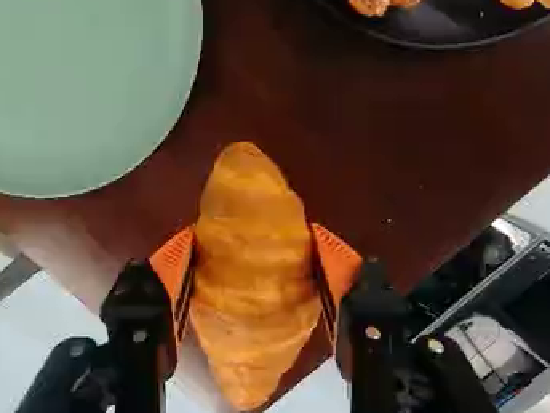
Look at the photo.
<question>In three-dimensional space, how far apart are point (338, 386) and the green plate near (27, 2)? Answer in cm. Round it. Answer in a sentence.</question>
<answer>In the real scene, point (338, 386) and the green plate near (27, 2) are separated by 129 cm, point to point.</answer>
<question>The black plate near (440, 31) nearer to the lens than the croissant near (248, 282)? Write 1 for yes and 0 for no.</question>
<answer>0</answer>
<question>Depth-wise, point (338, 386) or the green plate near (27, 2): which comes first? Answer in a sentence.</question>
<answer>Of the two, point (338, 386) and the green plate near (27, 2), the one nearest the camera is the green plate near (27, 2).</answer>
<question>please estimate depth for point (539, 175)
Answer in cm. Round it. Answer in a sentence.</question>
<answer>In this image, the depth of point (539, 175) is roughly 30 cm.</answer>
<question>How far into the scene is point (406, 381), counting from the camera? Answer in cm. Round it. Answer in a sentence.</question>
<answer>Relative to the camera, point (406, 381) sits at a depth of 12 cm.</answer>
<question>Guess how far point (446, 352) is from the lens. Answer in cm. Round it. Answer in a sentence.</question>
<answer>From where the picture was taken, point (446, 352) is about 12 cm away.</answer>
